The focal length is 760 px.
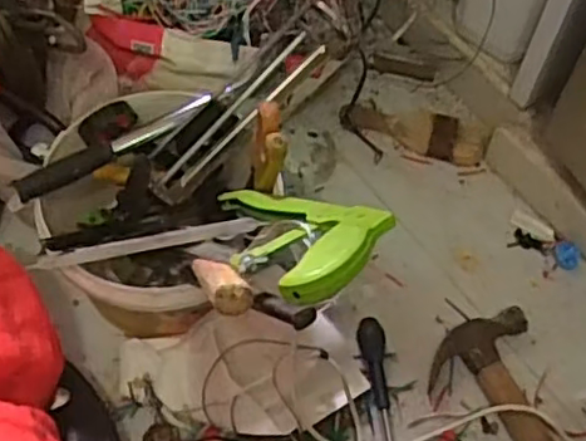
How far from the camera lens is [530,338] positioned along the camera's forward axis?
32.13 inches

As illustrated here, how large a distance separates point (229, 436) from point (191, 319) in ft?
0.392

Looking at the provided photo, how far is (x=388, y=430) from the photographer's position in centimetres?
74.3

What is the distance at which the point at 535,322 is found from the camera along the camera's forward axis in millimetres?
824

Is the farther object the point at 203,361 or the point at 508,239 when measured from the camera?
the point at 508,239

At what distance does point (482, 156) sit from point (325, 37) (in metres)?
0.292

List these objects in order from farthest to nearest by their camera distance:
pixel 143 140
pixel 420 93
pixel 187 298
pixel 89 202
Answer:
1. pixel 420 93
2. pixel 89 202
3. pixel 143 140
4. pixel 187 298

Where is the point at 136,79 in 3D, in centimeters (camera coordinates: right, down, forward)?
(-16.9, -15.1, 82.2)

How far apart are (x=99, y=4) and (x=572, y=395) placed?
655mm

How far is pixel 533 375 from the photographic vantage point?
2.625 feet

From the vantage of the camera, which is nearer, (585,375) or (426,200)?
(585,375)

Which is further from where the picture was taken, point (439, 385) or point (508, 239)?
point (508, 239)

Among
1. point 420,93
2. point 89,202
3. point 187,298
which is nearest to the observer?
point 187,298

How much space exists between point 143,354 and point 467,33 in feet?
1.777

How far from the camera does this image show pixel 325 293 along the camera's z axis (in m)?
0.497

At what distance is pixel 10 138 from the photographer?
2.830ft

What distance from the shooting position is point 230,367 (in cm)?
73.6

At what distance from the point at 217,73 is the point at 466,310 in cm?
37.3

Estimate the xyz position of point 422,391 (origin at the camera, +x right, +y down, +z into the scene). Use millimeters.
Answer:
(135, 178, 789)

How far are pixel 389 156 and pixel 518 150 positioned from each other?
0.152m

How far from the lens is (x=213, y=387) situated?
2.396 feet

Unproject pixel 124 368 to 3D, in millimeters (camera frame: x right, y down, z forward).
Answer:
(-169, 149, 761)

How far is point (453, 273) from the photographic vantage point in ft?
2.812
